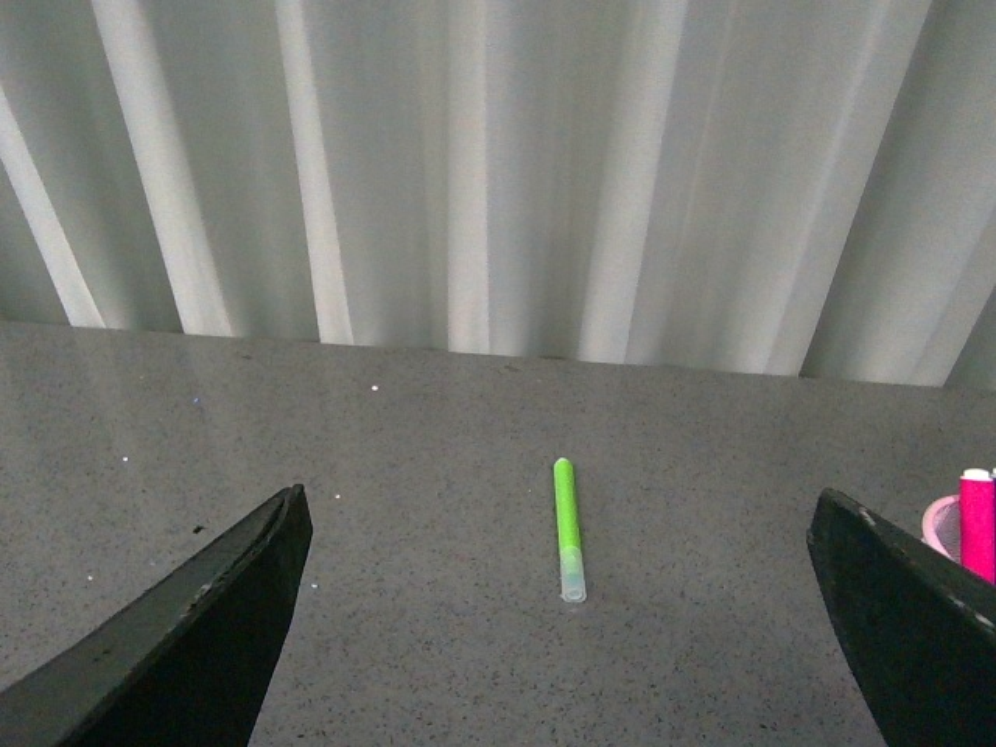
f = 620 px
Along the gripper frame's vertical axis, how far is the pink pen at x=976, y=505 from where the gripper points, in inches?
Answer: 6.5 in down
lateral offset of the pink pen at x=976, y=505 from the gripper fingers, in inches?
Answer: 10.4 in to the right
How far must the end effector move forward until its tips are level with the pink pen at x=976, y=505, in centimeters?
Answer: approximately 19.0 cm
